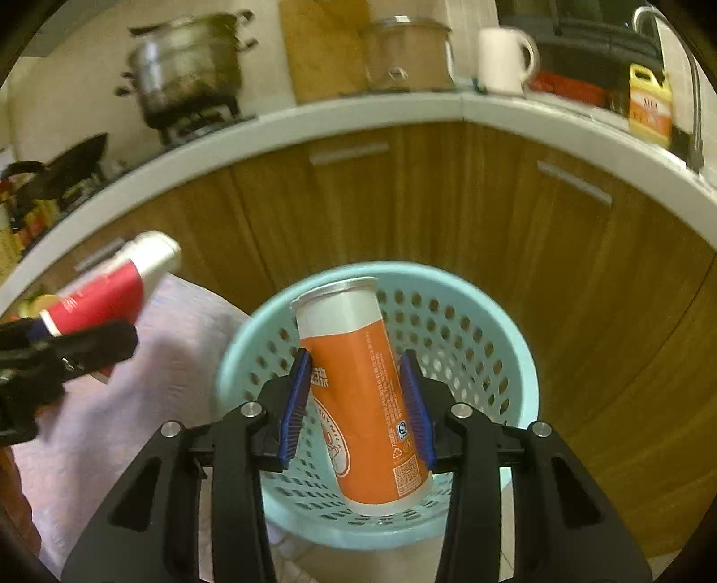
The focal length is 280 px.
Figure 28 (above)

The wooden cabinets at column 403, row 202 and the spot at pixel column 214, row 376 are 0.47 meters apart.
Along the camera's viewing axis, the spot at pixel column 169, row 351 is 0.17 meters out.
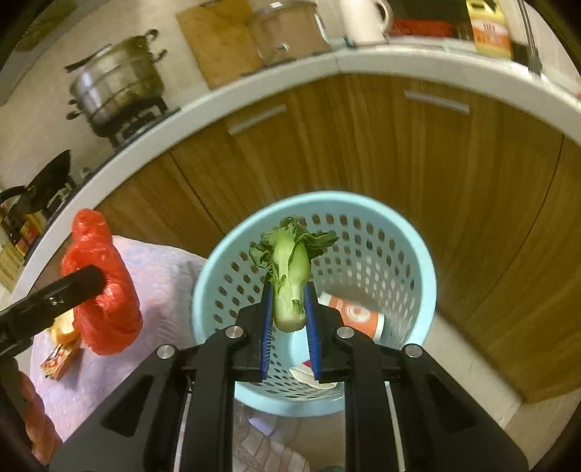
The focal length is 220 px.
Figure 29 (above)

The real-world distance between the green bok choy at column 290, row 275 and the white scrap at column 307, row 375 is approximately 0.25 meters.
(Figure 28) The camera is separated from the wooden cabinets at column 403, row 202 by 0.54 meters.
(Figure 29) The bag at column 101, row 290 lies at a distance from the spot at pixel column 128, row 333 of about 0.04 meters.
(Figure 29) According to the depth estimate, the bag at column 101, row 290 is 0.09 meters from the camera.
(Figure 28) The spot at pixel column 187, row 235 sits 0.41 meters from the camera.
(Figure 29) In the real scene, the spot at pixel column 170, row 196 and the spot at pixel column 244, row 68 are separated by 0.72 meters, point to point.
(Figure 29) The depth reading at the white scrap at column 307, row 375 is 0.29 meters.
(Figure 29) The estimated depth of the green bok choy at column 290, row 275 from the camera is 0.12 meters.
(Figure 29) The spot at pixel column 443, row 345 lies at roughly 0.57 meters from the camera.
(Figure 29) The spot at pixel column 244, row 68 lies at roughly 0.76 meters from the camera.
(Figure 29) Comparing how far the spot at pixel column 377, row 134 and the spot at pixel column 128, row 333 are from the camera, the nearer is the spot at pixel column 128, row 333.
